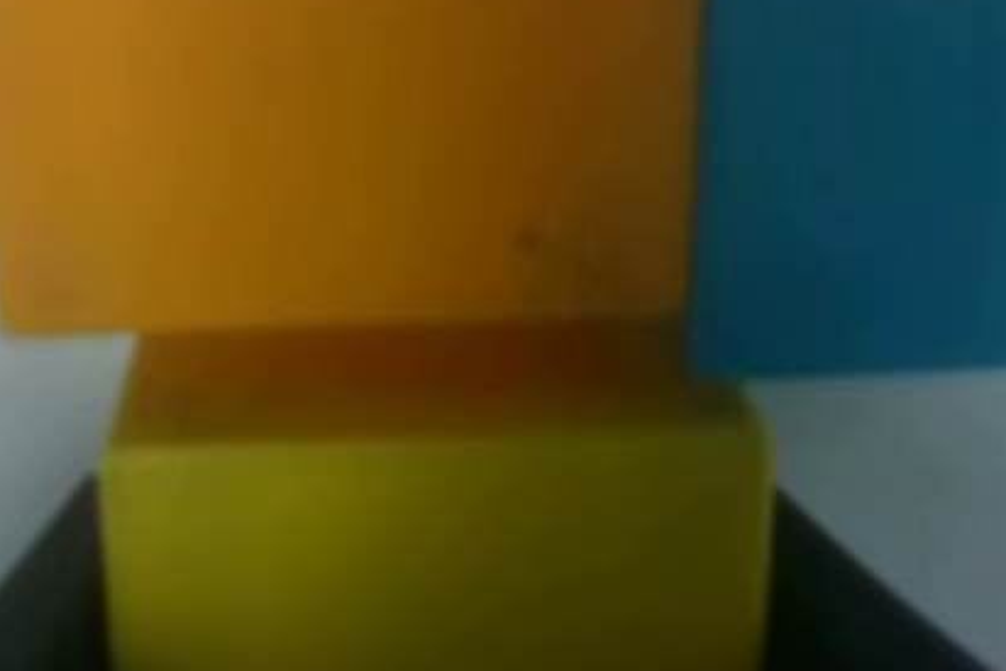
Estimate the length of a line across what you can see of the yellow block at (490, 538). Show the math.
True span ≈ 4.8 cm
Opposite edges: (101, 538), (772, 538)
Apparent span = 772 - 101 = 671 px
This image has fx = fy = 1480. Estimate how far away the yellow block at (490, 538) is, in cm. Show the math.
Distance from the camera = focal length · true span / apparent span = 1480 · 4.8 / 671 = 10.6 cm
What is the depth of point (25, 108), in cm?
9.3
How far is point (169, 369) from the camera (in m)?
0.109
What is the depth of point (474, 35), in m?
0.094
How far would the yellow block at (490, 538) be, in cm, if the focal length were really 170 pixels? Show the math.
Distance from the camera = focal length · true span / apparent span = 170 · 4.8 / 671 = 1.2 cm
